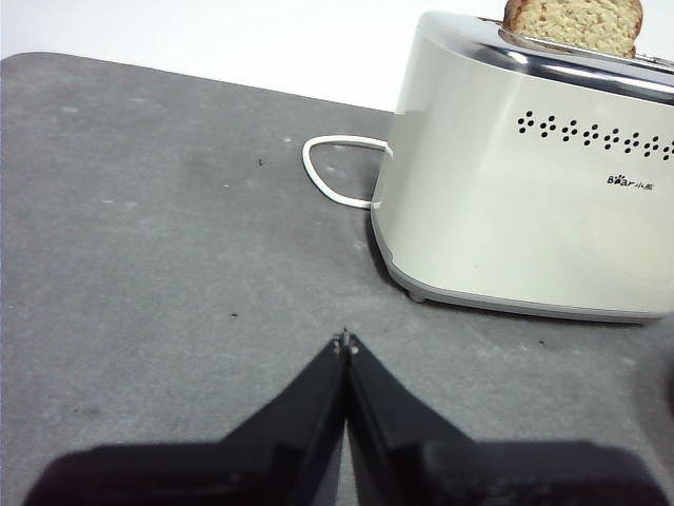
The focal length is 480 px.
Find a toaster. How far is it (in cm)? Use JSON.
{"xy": [522, 199], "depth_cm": 29.9}
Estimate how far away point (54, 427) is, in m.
0.23
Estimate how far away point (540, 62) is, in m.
0.26
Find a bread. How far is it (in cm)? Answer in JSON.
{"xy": [597, 25], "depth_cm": 34.3}
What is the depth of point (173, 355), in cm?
27.7
